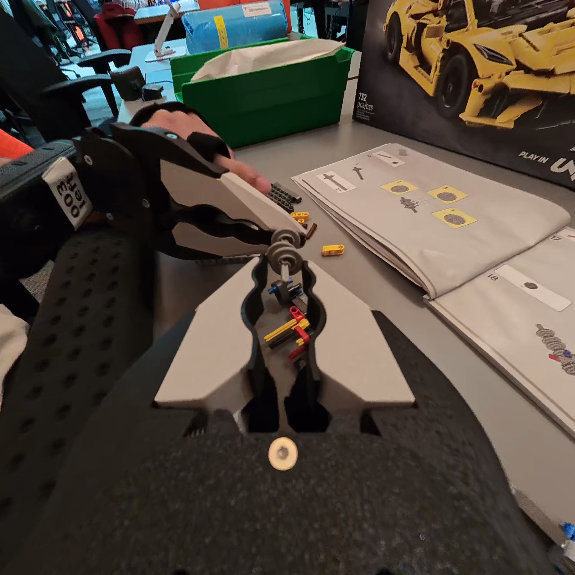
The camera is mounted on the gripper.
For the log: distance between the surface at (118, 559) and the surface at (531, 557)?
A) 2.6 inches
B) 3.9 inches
A) 2.6 inches
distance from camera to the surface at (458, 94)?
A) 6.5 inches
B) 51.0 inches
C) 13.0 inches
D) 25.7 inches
C) 13.0 inches
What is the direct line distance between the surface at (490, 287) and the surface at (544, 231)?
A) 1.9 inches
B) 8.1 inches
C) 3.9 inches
C) 3.9 inches
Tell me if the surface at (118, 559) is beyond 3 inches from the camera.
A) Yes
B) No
B) No
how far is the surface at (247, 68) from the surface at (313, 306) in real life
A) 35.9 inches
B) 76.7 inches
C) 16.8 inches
C) 16.8 inches
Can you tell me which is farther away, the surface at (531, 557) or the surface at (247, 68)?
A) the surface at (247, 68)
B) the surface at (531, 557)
A) the surface at (247, 68)
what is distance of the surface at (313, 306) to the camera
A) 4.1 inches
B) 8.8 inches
A) 4.1 inches
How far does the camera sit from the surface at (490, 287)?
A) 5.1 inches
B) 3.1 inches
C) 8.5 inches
C) 8.5 inches
